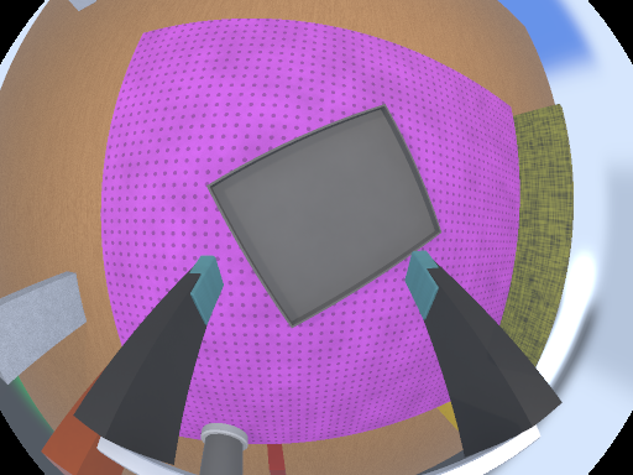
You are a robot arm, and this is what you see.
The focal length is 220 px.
1. Along the viewing direction, how far away is the tray seen at <328, 212>? In centimeters, please.
26.7 cm.
2. Depth-wise, which is further back, the surface at <192, 385> or the surface at <543, 161>?
The surface at <543, 161>.
3. How far is the tray seen at <328, 212> to the surface at <90, 181>? In centimeters, please.
164.7 cm.
4. How far is the surface at <441, 312> from where the picture was taken? In centimeters, please.
7.6 cm.
5. Depth reading at the surface at <404, 286>? In centimeters, please.
30.6 cm.
6. Is the surface at <272, 16> more in the foreground than the surface at <129, 203>? (Y/N)
N.
7. Judge whether the surface at <90, 181> lies more than 200 cm away from the camera. (Y/N)
N.
